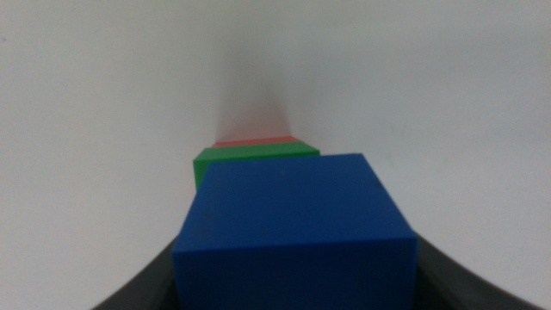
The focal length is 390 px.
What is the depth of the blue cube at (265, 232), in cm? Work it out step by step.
Actual size: about 5.3 cm
Opposite edges: (181, 232), (412, 232)
Size in the image = 412 - 181 = 231 px
Depth = focal length * actual size / size in the image = 390 * 5.3 / 231 = 8.9 cm
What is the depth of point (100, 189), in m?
0.259
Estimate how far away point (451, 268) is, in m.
0.083
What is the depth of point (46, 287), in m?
0.266
